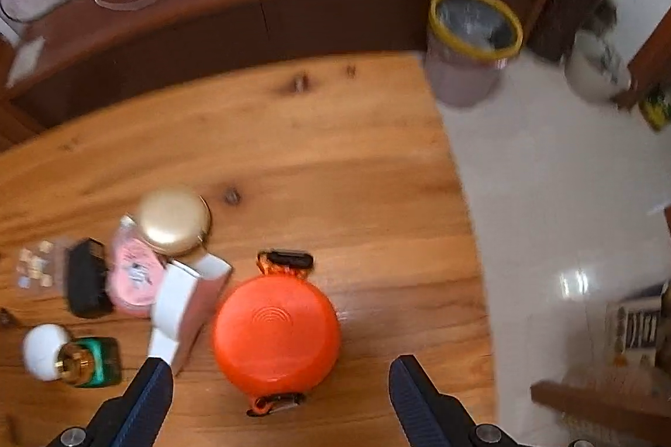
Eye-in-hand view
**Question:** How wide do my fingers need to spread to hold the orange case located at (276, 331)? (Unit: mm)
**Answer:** around 73 millimetres

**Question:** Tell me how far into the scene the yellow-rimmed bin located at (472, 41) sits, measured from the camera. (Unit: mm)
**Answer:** around 690 millimetres

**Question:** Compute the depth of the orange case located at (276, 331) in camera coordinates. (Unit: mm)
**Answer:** around 195 millimetres

